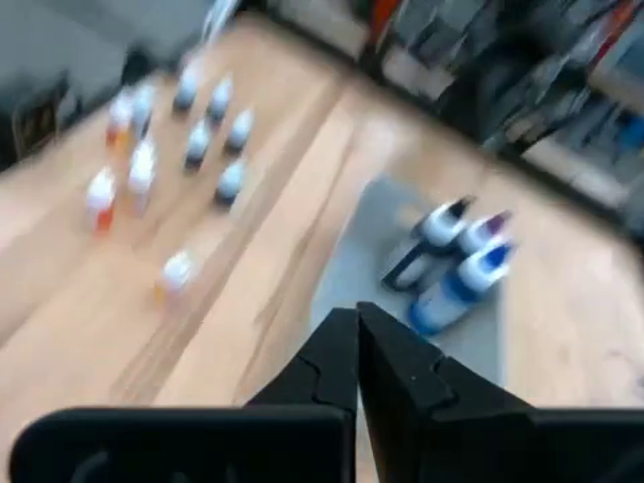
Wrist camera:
Depth reading at point [514, 109]? -> Around 18 in
Depth reading at point [209, 63]? -> Around 21 in
Depth reading at point [365, 67]? -> Around 27 in
Depth reading at point [36, 218]? -> Around 12 in
Depth reading at point [631, 44]? -> Around 70 in
Depth reading at point [629, 209]? -> Around 30 in
